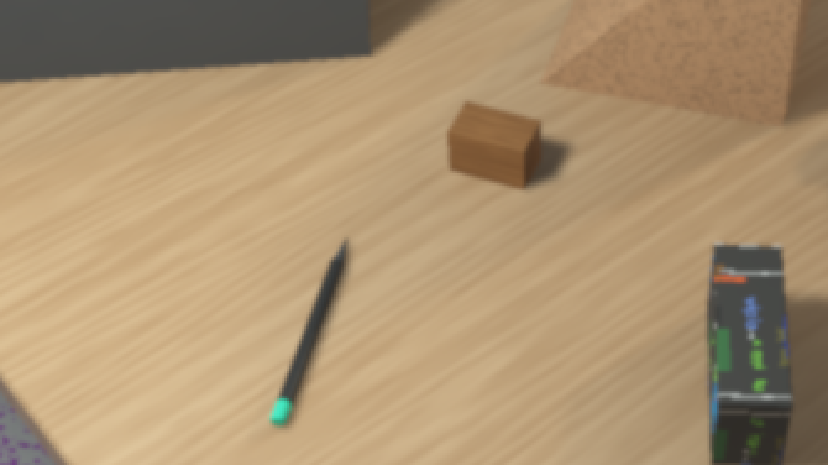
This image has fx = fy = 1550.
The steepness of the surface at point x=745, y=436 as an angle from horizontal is 90°.
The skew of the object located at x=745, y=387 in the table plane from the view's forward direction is 11°.
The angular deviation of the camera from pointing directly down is 43°.
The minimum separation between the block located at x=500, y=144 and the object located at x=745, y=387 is 12 cm.
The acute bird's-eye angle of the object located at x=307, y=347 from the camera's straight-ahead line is 18°.
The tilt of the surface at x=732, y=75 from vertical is 0°.
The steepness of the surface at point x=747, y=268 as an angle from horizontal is 0°.
